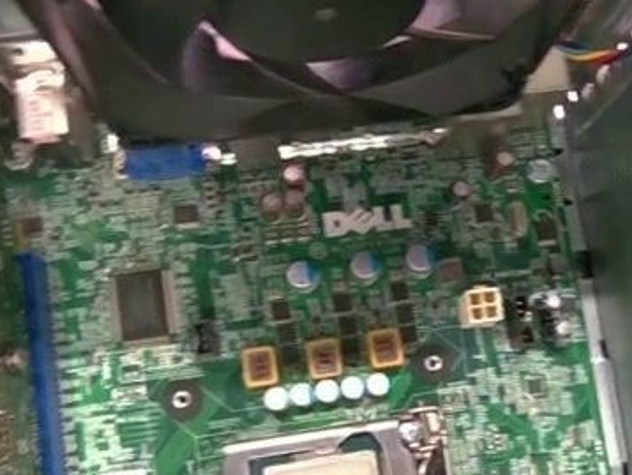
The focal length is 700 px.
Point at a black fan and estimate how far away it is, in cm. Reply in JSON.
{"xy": [338, 13], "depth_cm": 12.0}
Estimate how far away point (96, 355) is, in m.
0.203
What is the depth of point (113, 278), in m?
0.206
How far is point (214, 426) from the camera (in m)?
0.205
